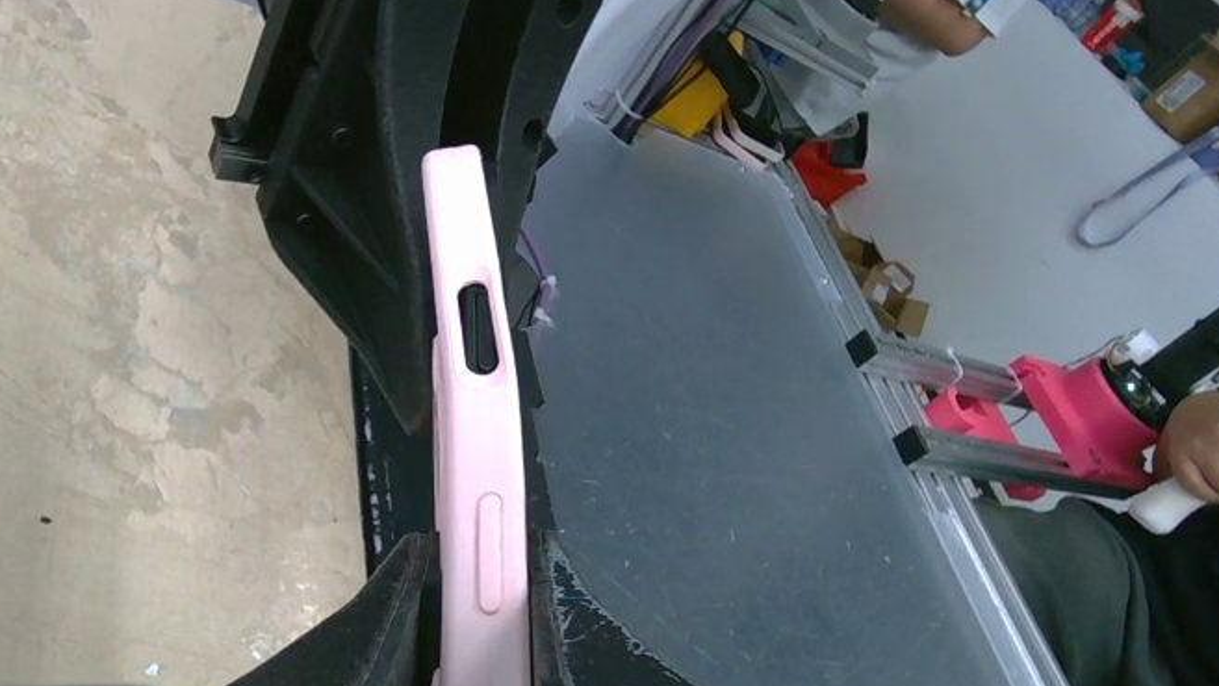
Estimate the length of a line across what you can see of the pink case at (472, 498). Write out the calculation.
Real size ≈ 1.3 cm
Edges: (436, 498), (524, 498)
Size in the image = 524 − 436 = 88 px
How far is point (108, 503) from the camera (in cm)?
35.6
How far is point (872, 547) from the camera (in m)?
0.623
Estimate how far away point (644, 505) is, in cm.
51.9
